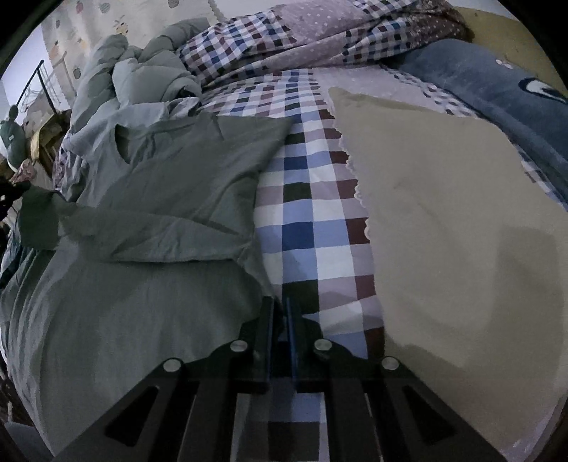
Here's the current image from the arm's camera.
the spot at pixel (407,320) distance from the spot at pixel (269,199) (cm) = 14.2
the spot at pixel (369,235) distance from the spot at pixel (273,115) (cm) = 24.6
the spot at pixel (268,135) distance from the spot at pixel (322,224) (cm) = 14.4
